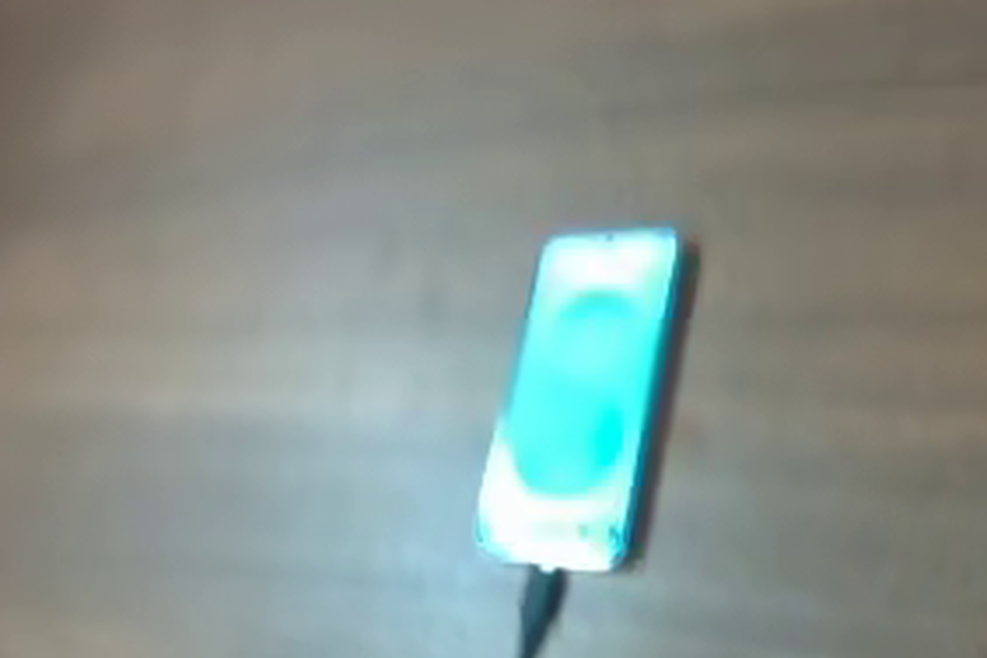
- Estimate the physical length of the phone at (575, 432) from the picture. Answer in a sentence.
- I'd say 14.8 cm.
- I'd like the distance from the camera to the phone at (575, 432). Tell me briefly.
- Around 47.0 cm.
